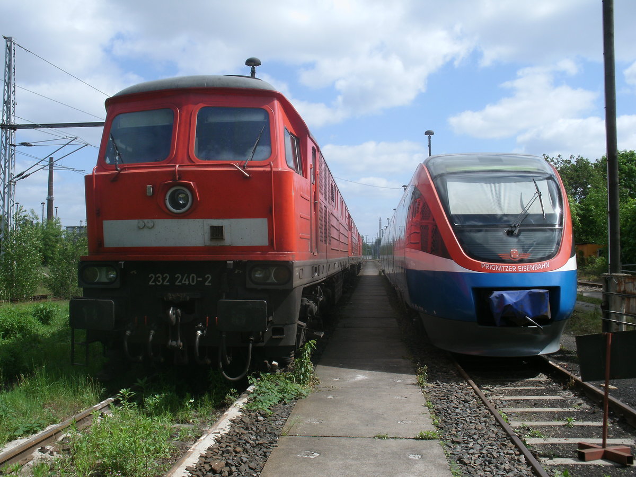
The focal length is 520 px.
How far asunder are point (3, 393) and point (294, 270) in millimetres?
3154

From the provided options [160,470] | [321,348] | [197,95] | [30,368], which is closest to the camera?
[160,470]

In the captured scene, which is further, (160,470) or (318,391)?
(318,391)

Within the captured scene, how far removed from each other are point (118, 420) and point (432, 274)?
4108 mm

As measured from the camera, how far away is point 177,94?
5.65 m

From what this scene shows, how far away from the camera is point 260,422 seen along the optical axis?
15.3 ft

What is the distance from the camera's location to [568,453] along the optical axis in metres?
4.02

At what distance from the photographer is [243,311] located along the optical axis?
4.95 meters

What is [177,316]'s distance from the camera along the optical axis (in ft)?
16.9

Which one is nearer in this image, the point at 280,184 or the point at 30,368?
the point at 280,184

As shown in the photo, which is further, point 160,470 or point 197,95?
point 197,95

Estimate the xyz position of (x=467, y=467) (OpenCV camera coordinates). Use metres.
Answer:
(1.06, 1.62, 3.73)

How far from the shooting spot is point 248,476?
3588 mm

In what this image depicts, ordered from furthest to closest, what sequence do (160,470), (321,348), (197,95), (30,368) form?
(321,348) → (30,368) → (197,95) → (160,470)

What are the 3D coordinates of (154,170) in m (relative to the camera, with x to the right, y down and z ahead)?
(-1.66, -0.69, 5.34)

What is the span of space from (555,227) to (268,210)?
3.71 meters

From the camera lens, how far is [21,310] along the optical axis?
11.7 m

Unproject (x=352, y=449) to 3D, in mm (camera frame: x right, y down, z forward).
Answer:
(267, 1619, 4035)

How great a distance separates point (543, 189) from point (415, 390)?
10.4 feet

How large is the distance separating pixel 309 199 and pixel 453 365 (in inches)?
115

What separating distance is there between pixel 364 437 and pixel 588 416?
2.20m

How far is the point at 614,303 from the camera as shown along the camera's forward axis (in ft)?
26.1

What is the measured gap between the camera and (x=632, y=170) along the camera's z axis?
35875 millimetres
